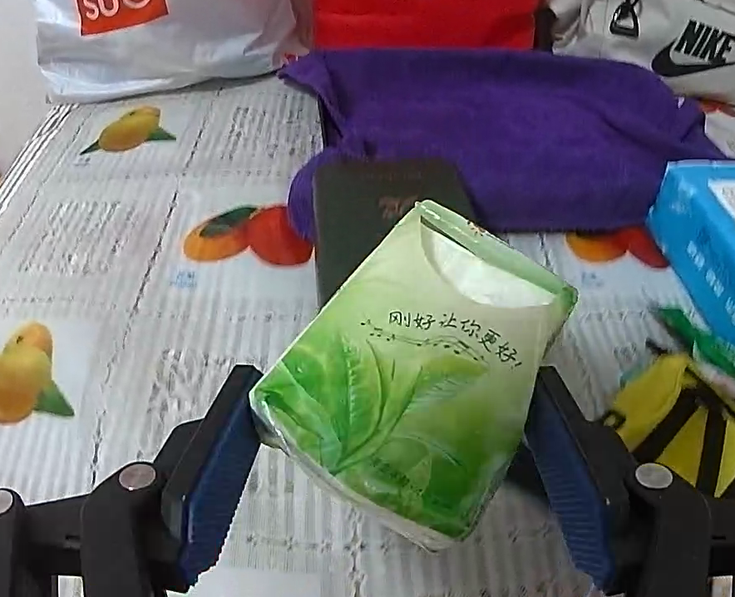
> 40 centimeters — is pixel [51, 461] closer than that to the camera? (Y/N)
Y
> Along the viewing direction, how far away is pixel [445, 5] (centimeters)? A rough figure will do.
43 centimeters, roughly.
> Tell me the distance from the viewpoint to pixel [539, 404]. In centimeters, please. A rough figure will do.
About 11 centimeters from the camera.
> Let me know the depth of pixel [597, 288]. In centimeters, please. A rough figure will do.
About 29 centimeters.
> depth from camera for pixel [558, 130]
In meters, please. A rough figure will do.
0.40 meters, roughly.
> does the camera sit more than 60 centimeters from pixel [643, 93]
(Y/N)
N
